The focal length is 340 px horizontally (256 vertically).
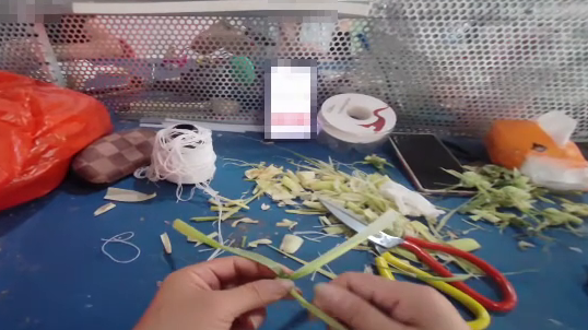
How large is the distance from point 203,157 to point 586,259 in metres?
0.43

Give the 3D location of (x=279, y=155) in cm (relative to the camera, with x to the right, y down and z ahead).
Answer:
(-2.6, -2.1, 53.5)

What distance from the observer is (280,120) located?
56.9 centimetres

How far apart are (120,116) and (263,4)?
70.9 cm

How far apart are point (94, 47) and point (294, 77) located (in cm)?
77.9

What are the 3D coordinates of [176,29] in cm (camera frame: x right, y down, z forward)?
(-37.0, -57.2, 102.5)

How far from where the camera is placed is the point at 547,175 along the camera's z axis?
1.671 feet

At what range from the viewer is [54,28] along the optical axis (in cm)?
91.6

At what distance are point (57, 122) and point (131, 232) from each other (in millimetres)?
183

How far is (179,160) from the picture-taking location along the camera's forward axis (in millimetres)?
390

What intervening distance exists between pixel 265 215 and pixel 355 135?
9.12 inches

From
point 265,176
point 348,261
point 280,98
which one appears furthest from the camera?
point 280,98

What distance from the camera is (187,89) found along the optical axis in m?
0.64

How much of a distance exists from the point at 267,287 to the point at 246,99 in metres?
0.49

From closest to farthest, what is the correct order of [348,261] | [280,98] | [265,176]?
1. [348,261]
2. [265,176]
3. [280,98]

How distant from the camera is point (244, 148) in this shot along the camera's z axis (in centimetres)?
54.7

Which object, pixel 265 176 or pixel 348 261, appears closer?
pixel 348 261

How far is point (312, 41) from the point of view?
1090mm

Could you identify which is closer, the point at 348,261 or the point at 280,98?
the point at 348,261

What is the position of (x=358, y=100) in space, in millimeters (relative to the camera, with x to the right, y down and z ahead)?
(97, -136, 577)

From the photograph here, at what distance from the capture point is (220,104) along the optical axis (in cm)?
62.4

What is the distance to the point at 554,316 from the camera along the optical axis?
13.57 inches
